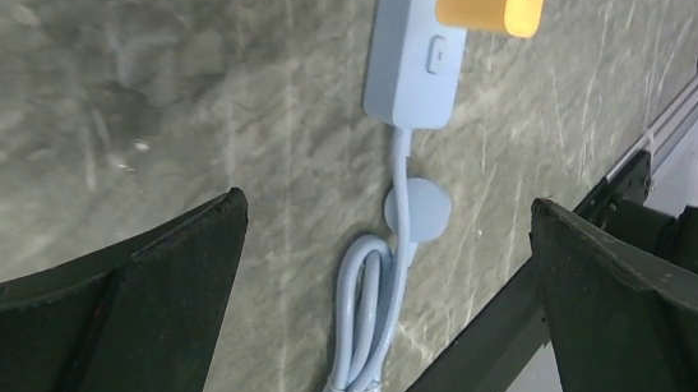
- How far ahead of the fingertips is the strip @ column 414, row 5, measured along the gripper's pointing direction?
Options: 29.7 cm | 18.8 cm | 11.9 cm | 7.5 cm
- 11.9 cm
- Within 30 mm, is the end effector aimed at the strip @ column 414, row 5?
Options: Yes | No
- Yes
